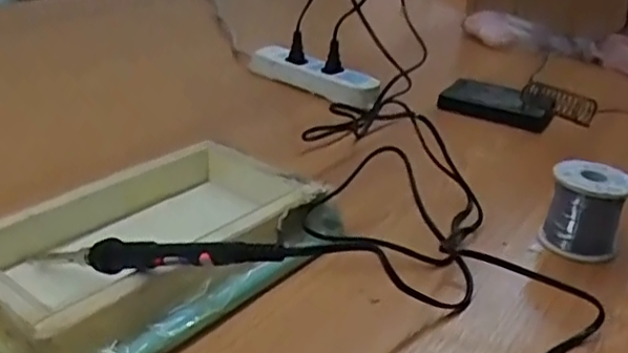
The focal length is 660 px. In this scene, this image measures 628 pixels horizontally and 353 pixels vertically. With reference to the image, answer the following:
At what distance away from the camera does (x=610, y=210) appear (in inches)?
20.18

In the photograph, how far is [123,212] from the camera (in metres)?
0.547

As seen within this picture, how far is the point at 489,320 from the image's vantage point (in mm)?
458

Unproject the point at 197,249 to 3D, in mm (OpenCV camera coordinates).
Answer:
(-68, 43, 388)

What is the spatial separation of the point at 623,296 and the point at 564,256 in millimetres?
53

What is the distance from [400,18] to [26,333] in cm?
55.7

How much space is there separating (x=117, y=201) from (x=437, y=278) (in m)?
0.269

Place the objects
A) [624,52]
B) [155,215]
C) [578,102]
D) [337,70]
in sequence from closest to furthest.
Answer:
[155,215]
[578,102]
[337,70]
[624,52]

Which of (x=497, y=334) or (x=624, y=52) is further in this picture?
(x=624, y=52)

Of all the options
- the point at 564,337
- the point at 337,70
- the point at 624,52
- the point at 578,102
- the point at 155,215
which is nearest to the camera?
the point at 564,337

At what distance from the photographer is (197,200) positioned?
1.847ft

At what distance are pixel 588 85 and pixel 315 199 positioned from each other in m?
0.689

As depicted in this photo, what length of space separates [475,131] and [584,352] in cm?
39.4

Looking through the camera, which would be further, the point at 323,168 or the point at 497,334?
the point at 323,168

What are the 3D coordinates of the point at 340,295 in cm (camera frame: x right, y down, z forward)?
(1.9, 8.5, 47.2)

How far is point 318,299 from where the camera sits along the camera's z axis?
1.530ft

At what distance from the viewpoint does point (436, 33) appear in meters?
1.185

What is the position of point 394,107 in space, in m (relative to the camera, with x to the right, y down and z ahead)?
(0.077, -0.066, 0.632)

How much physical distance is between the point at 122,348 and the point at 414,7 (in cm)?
138.8

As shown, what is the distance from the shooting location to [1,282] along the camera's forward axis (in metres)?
0.396

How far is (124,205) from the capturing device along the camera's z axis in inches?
21.60

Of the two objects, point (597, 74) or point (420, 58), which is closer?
point (420, 58)

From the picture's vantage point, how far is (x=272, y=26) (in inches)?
55.11
